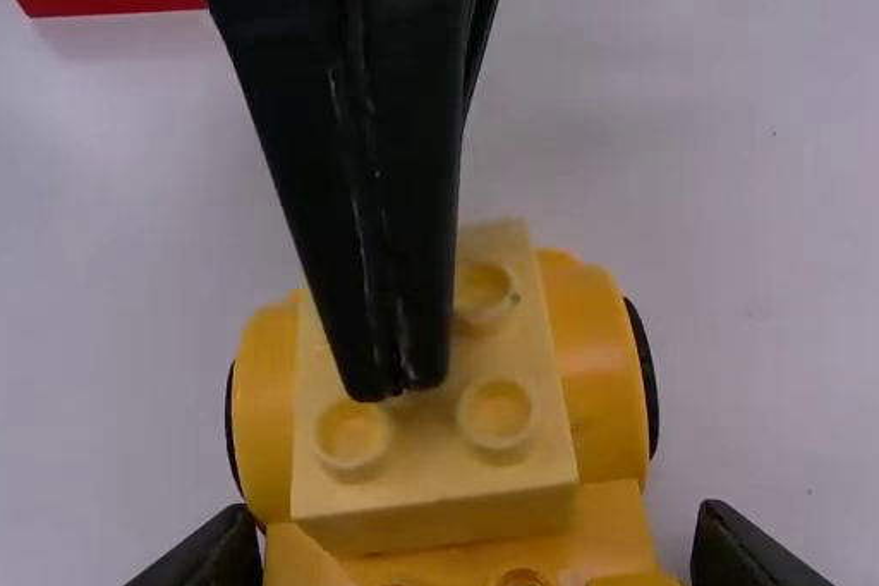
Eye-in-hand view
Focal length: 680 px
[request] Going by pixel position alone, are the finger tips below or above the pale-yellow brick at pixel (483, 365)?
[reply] The finger tips appear below the pale-yellow brick at pixel (483, 365) in the photo.
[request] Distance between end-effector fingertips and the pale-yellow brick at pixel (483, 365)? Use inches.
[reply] 1.2 inches in a straight line.
